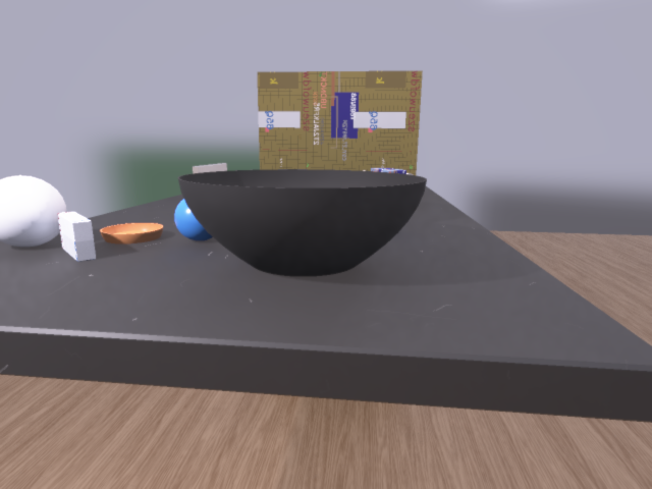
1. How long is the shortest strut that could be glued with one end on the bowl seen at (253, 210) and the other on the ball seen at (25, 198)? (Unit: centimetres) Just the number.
14.1
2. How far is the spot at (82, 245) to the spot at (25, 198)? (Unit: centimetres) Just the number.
7.6
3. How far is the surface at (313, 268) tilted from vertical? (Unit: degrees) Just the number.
50
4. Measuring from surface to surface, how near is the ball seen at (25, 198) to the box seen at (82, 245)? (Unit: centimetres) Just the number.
0.5
